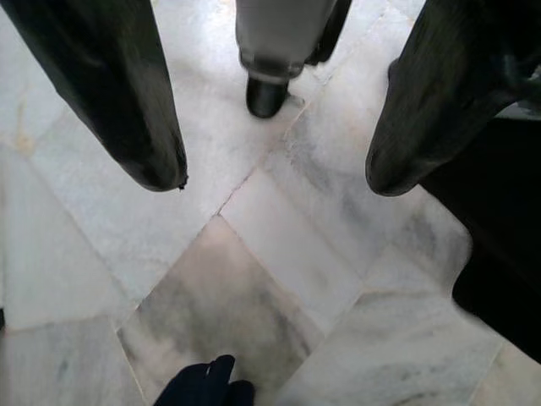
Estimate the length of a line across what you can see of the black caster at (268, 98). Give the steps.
Real size ≈ 6.5 cm
Opposite edges: (246, 96), (284, 100)
Size in pixels = √((284 - 246)² + (100 - 96)²) = 38 px
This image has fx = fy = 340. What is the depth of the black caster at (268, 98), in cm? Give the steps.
Depth = focal length · real size / size in pixels = 340 · 6.5 / 38 = 58.2 cm
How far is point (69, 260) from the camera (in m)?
0.61
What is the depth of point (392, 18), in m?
0.60
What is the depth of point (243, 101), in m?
0.61
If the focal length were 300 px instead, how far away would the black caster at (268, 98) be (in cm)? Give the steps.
Depth = focal length · real size / size in pixels = 300 · 6.5 / 38 = 51.3 cm
